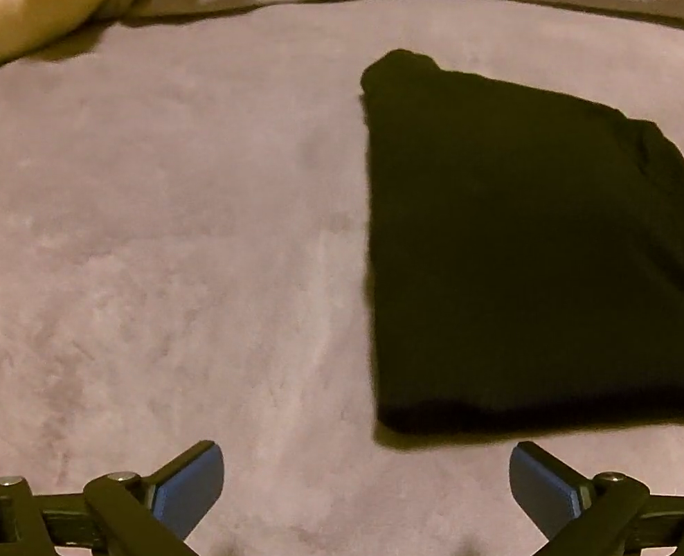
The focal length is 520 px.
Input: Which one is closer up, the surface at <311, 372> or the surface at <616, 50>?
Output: the surface at <311, 372>
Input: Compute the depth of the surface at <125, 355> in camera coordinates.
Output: 254 millimetres
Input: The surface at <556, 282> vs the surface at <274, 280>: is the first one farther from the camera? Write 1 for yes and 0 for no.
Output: 0
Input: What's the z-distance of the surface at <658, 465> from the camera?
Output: 192 millimetres
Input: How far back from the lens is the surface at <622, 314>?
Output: 217 millimetres
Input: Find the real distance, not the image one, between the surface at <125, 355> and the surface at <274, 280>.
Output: 89 millimetres
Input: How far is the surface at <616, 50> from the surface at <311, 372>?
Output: 468 millimetres
